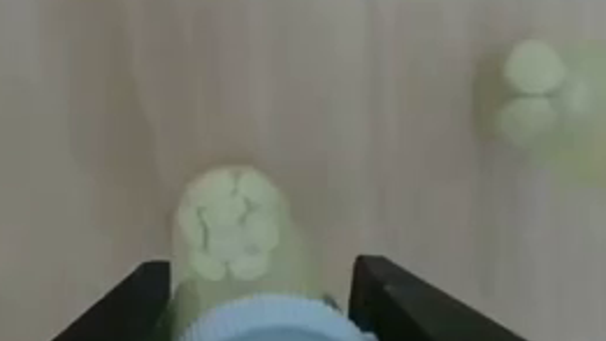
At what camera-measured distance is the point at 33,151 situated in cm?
13.3

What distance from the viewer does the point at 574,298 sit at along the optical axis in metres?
0.177

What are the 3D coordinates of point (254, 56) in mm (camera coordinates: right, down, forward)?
(-9, -21, 139)

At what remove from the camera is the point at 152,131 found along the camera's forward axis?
5.44 inches

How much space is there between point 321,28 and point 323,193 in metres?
0.033

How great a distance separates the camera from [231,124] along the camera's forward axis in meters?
0.142

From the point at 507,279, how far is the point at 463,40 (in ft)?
0.178

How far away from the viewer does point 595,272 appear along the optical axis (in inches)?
6.94

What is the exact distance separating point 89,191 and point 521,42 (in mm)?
87

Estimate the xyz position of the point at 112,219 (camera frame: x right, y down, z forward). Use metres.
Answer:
(-0.037, 0.009, 0.142)

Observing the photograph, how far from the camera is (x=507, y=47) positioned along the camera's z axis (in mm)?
152

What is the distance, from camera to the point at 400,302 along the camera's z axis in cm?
9.0

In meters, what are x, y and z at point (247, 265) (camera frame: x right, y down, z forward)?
(-0.009, 0.014, 0.110)

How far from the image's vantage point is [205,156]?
0.143 metres

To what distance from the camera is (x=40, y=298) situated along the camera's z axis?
143 mm

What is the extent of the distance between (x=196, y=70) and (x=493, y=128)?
0.201 ft

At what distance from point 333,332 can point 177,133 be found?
67 mm

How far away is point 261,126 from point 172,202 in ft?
0.073
